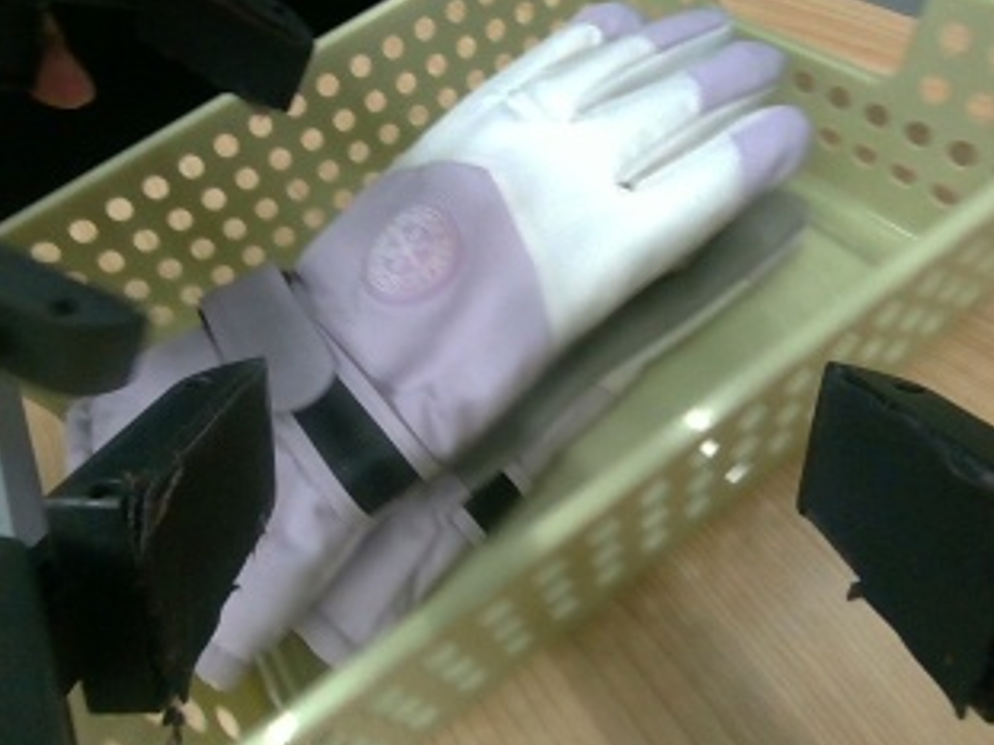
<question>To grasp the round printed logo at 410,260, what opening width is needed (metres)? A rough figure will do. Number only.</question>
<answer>0.03</answer>
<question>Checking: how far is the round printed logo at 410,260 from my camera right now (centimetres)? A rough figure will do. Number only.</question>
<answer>20</answer>
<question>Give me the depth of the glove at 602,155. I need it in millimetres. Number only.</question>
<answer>200</answer>
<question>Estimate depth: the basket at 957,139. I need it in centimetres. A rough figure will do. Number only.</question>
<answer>21</answer>
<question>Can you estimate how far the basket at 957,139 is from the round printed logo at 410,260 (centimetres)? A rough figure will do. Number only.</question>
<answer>17</answer>
